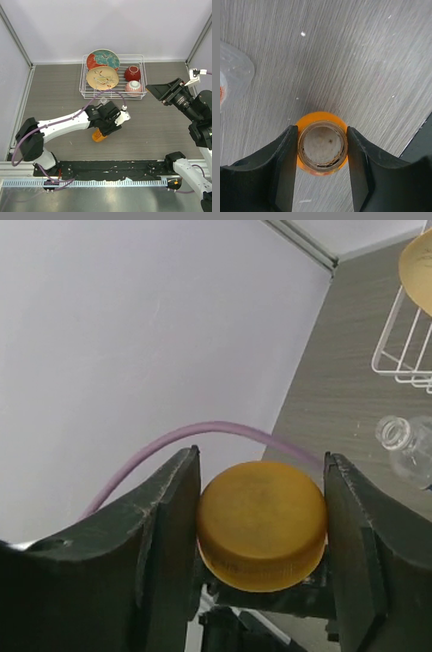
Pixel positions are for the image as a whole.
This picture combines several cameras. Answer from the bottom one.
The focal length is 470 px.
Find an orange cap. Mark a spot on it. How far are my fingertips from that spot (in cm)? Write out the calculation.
Where the fingertips would meet: at (264, 462), depth: about 14.9 cm
Orange cap: at (262, 524), depth: about 12.8 cm
Forward = object depth - fingertip depth = 12.8 - 14.9 = -2.1 cm
Right of the fingertips: about 0.0 cm
Down from the fingertips: about 1.5 cm
Straight-line distance = sqrt(forward^2 + right^2 + down^2) = sqrt((-2.1)^2 + 0.0^2 + 1.5^2) = 2.6 cm
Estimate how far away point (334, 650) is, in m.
0.600
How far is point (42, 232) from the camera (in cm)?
78.2
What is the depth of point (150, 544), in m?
0.085
